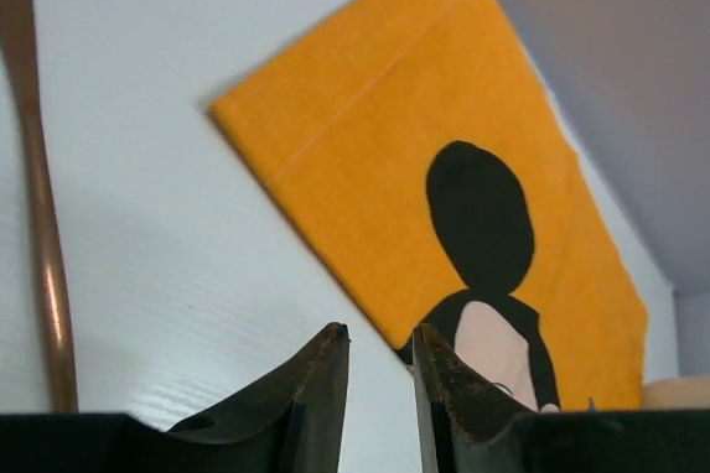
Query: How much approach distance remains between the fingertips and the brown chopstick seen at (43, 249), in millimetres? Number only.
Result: 31
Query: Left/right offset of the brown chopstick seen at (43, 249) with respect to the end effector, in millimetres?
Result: left by 116
